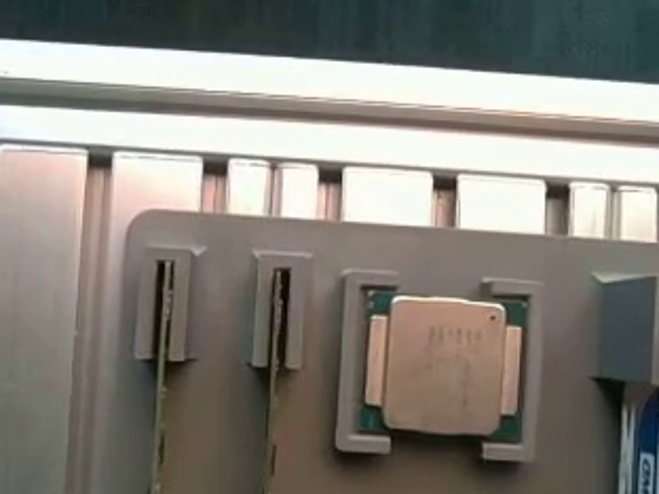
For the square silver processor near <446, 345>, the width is 3.8 cm.
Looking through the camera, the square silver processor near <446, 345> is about 26.5 cm away.
